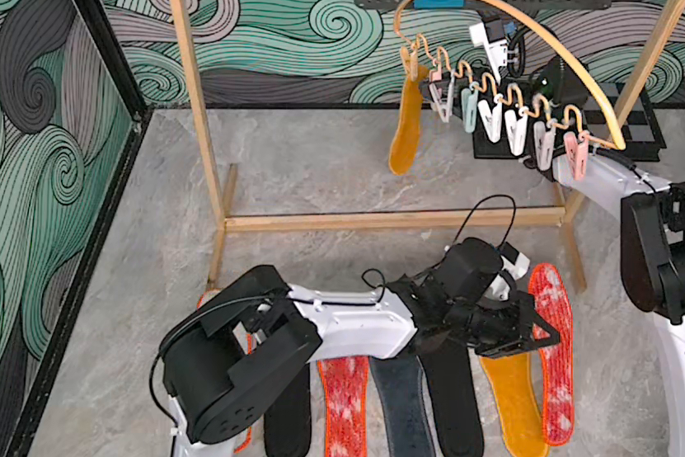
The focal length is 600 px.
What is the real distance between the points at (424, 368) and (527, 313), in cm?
20.7
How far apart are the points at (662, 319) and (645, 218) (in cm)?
11.0
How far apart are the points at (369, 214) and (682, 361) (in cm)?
57.1
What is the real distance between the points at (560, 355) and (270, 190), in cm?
57.8
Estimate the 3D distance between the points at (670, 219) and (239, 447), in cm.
63.0
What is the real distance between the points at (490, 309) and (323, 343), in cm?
31.8
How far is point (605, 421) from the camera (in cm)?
84.3
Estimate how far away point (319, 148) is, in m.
1.174
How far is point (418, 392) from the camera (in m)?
0.864
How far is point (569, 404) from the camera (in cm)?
81.5
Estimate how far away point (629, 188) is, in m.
0.666
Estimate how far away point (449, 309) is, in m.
0.702
